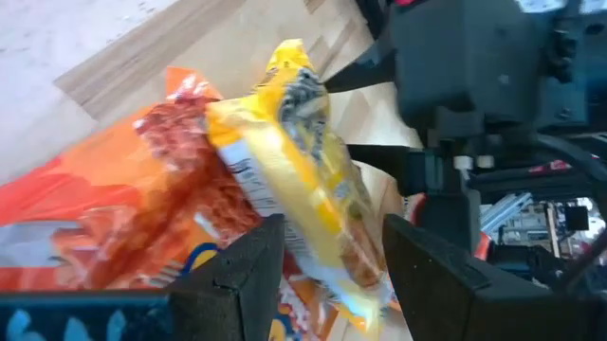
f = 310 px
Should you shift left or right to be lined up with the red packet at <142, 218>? Relative to the end effector, the red packet at <142, 218> falls on the left.
